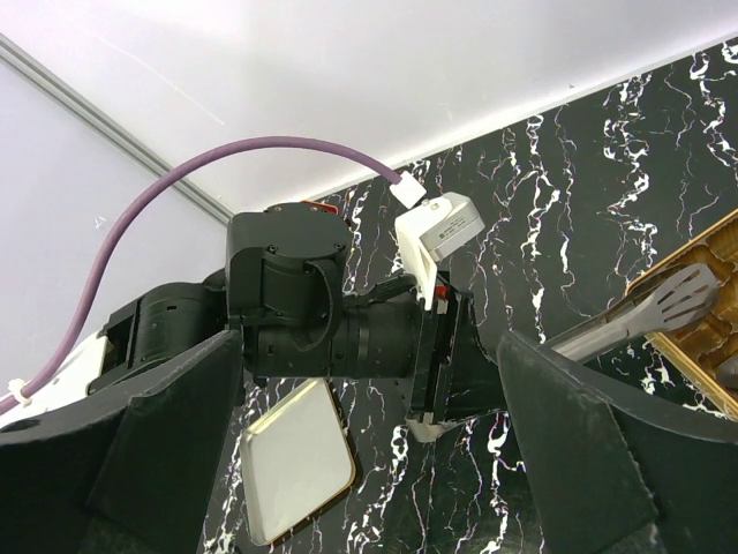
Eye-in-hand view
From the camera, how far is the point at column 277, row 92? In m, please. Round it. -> 0.81 m
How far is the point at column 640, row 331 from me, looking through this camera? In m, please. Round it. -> 0.34 m
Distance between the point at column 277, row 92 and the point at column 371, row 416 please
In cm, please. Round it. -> 59 cm
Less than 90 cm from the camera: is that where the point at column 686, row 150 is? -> yes
